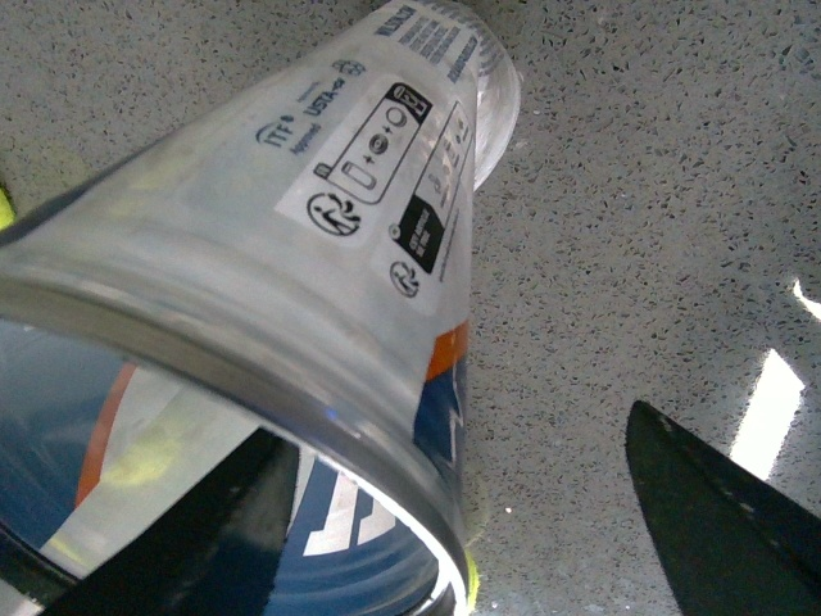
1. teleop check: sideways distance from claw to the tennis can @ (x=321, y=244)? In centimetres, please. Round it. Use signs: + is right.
-2
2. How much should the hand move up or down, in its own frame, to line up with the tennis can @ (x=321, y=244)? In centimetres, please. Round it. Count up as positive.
+4
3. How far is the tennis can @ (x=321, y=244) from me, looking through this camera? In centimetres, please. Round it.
7
